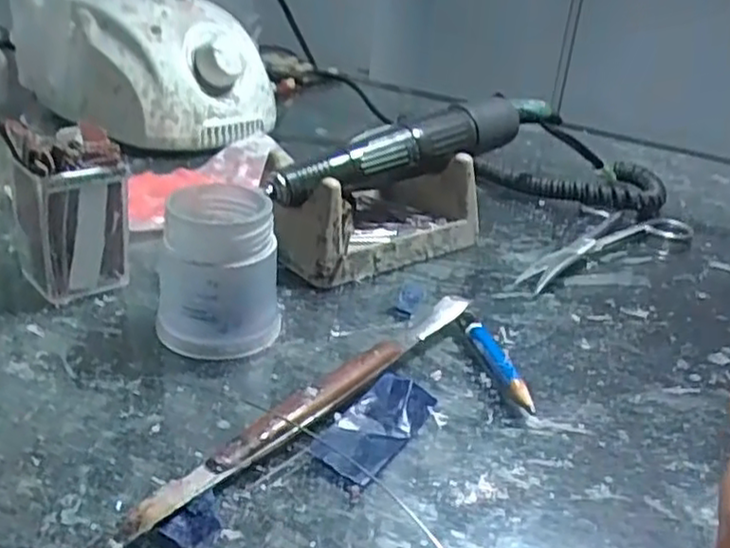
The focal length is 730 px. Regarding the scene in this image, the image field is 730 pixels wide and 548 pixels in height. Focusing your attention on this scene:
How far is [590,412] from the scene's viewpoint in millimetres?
253

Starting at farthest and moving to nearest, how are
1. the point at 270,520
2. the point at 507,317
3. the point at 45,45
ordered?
the point at 45,45, the point at 507,317, the point at 270,520

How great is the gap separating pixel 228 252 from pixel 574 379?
0.134m

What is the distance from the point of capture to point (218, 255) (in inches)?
9.56

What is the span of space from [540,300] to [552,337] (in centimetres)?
3.0

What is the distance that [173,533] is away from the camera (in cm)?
18.7

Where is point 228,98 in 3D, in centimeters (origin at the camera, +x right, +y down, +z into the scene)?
(-8.2, -10.6, 44.6)

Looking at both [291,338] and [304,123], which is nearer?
[291,338]

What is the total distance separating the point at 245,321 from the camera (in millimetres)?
259

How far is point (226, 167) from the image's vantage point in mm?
423

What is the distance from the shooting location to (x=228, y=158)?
424 mm

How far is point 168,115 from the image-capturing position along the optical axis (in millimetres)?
424

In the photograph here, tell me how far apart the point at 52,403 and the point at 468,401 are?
13.4cm

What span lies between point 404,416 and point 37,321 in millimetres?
138

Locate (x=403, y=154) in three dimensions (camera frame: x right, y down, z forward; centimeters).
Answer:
(1.8, -5.6, 34.1)

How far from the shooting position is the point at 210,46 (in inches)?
16.71

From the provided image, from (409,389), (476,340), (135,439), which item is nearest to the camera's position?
(135,439)

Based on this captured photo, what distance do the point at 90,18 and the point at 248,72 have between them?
96mm

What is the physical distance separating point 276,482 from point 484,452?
6.6 centimetres

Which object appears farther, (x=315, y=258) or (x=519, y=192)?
(x=519, y=192)

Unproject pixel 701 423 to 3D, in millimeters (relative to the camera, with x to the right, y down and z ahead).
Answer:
(117, 52, 252)

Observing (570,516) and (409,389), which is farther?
(409,389)

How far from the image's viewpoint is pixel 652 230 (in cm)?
40.0
